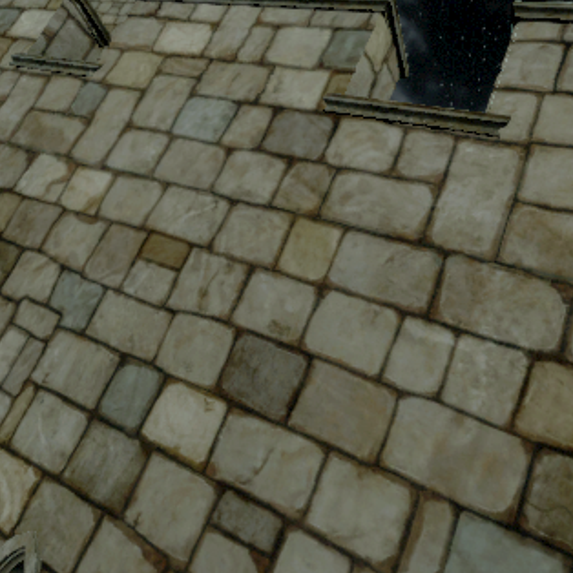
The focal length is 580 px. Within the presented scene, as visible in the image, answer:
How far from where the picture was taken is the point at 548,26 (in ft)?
10.4

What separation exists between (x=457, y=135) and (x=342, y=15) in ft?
4.44

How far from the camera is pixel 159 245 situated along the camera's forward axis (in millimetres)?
3689

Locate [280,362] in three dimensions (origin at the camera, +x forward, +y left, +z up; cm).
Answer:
(312, 3, -36)

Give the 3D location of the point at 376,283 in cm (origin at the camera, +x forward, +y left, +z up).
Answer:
(305, -47, 4)

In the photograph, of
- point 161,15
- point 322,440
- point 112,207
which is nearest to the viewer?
point 322,440

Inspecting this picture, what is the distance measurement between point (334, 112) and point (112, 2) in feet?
42.8

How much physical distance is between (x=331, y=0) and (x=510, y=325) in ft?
8.44

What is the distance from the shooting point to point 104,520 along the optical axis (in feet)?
10.5

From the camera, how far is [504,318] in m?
2.75

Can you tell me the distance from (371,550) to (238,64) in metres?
3.09

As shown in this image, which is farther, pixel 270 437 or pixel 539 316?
pixel 270 437

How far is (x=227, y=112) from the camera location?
153 inches

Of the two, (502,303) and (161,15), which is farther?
(161,15)

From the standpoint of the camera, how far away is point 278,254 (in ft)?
11.0

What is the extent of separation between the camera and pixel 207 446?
3114mm

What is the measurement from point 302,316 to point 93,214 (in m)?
1.78

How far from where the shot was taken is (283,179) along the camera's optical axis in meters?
3.50

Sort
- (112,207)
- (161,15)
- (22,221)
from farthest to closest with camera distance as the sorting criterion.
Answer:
(161,15), (22,221), (112,207)

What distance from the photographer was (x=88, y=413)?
3.47 meters

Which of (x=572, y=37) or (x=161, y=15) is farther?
(x=161, y=15)

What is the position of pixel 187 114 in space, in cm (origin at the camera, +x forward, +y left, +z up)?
(403, 71, 124)

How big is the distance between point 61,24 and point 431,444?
4.90 metres
